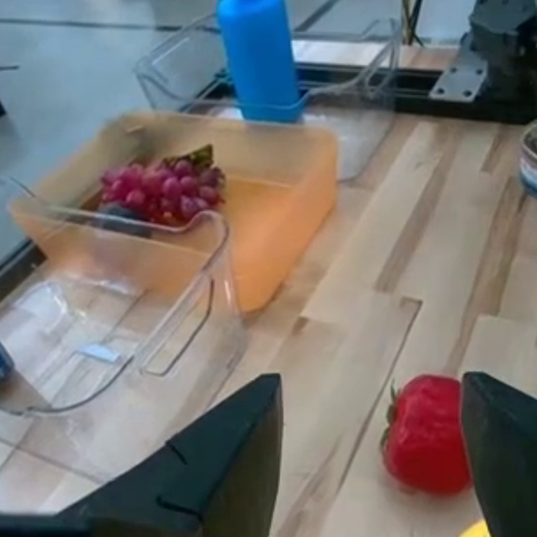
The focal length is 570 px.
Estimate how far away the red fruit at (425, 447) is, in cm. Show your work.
True span ≈ 6.3 cm
Endpoints: (417, 377), (430, 491)
Span in the image = sqrt((430 - 417)^2 + (491 - 377)^2) = 115 px
Depth = focal length * true span / span in the image = 570 * 6.3 / 115 = 31.2 cm
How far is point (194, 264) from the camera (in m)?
0.43
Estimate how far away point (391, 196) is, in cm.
55.3
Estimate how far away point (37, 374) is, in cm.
44.7
